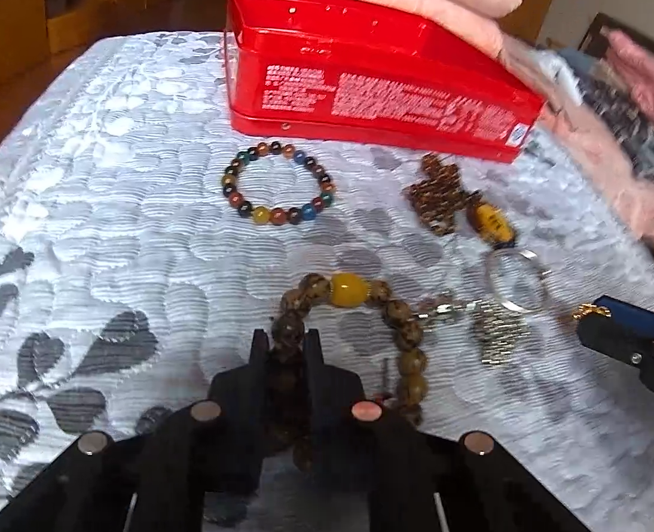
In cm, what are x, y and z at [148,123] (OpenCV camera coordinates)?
(-11.4, -9.3, 20.6)

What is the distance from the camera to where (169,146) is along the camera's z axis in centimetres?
19.5

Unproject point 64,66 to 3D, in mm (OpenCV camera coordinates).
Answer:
(-1145, -891, 1146)

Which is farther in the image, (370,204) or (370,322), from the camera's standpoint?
(370,204)

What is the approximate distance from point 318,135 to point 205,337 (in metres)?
0.156

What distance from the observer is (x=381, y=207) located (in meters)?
0.203

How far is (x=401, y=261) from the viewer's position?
0.590 feet

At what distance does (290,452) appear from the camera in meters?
0.109

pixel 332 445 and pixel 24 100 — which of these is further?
pixel 24 100

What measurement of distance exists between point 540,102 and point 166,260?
11.56 inches

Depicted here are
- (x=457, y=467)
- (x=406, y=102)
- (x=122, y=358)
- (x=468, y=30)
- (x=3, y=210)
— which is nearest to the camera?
(x=457, y=467)

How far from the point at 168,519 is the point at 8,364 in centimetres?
10.2

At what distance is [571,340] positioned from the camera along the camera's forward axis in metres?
0.174

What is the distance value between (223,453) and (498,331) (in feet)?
0.449

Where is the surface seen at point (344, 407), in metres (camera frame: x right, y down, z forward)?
(0.005, 0.034, 0.084)

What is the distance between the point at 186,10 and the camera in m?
2.053

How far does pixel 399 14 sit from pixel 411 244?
0.345m

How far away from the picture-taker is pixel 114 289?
12.9 centimetres

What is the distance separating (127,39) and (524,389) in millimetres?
462

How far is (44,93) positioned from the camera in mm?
212

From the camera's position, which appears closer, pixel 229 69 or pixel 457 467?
pixel 457 467

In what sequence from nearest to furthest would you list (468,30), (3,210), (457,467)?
(457,467)
(3,210)
(468,30)

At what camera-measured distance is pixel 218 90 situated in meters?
0.252
